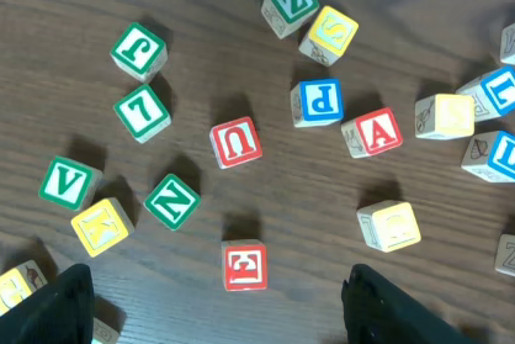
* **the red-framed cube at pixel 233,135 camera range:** 29 centimeters
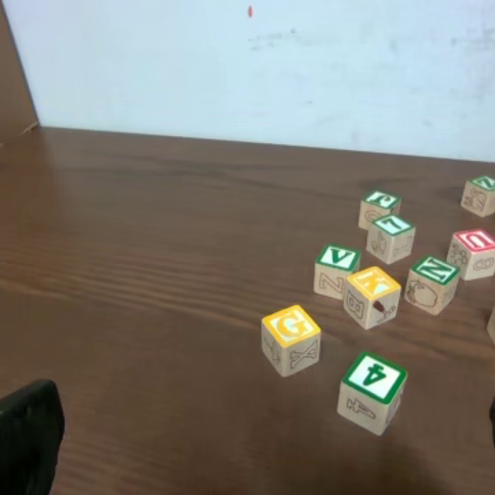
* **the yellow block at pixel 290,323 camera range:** 30 centimeters
